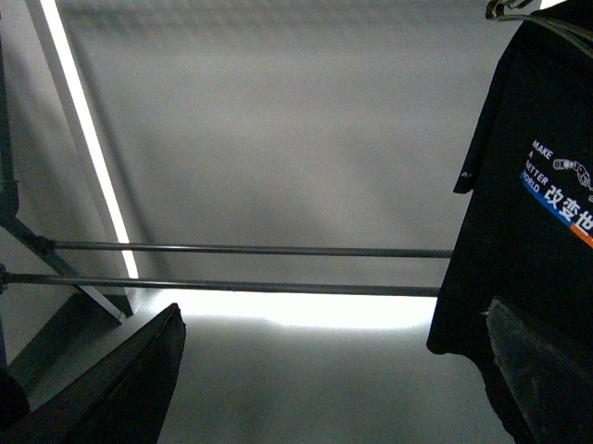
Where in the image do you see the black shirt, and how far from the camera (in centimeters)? x=537, y=185, 57 centimeters
